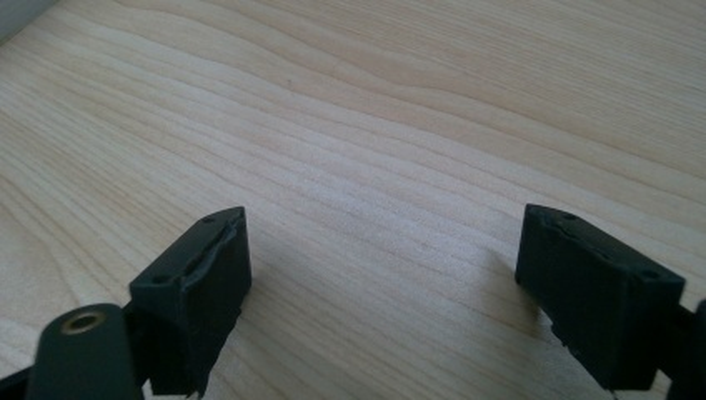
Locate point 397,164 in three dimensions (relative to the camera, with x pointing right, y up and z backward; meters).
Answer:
(0.015, 0.012, -0.123)

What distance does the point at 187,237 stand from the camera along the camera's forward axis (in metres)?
0.07

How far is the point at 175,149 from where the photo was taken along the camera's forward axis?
0.13 m

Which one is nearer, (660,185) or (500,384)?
(500,384)

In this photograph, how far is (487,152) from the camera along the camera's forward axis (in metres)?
0.12

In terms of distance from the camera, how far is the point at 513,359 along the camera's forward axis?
0.305 ft

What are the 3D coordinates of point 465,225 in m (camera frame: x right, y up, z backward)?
(0.035, -0.008, -0.112)

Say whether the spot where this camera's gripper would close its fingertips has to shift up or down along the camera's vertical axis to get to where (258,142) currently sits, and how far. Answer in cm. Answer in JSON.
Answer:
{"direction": "up", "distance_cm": 2.7}

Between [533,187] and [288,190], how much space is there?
0.08 meters

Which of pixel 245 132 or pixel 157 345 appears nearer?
pixel 157 345

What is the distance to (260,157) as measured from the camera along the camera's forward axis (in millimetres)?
125

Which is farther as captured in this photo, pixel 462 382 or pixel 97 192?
pixel 97 192

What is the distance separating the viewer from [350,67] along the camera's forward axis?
0.15m

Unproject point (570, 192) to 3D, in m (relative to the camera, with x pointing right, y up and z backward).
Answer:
(0.071, 0.002, -0.117)

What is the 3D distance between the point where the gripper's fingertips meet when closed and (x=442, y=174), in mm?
27

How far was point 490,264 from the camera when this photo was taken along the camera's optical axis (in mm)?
106

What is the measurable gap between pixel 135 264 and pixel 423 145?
9.8cm

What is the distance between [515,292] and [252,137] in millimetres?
99

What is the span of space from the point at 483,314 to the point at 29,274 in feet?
0.43

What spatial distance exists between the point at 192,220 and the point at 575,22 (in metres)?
0.18

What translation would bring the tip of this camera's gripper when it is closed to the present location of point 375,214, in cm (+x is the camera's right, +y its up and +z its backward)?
(-0.2, 0.2, -0.1)

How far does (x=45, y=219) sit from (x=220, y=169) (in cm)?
5.5

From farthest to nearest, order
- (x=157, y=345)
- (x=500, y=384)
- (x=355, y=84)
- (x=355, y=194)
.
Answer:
(x=355, y=84) > (x=355, y=194) > (x=500, y=384) > (x=157, y=345)

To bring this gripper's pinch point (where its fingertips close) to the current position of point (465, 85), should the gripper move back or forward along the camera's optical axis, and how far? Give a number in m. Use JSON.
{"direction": "forward", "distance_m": 0.029}

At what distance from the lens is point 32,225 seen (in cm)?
11.2

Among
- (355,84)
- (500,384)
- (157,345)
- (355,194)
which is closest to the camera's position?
(157,345)

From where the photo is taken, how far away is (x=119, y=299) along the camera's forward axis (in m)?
0.10
